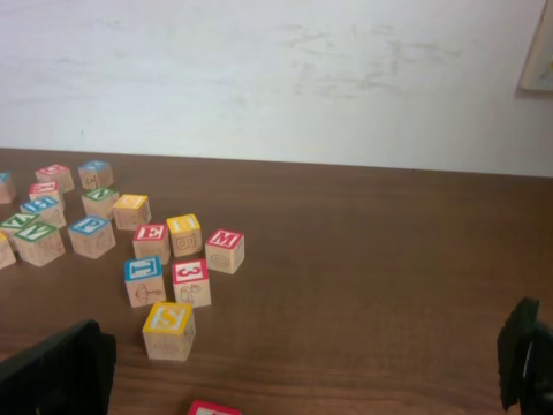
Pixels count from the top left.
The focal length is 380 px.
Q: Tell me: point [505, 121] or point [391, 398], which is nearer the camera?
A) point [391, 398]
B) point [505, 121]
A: A
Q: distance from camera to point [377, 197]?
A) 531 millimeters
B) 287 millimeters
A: A
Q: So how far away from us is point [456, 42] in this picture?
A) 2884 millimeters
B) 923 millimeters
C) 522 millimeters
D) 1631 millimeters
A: C
